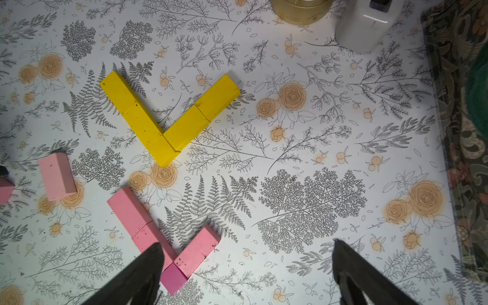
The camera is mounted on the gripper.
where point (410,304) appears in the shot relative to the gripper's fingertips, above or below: Below.
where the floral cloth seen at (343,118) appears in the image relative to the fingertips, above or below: Above.
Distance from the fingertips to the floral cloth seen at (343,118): 8.9 inches.
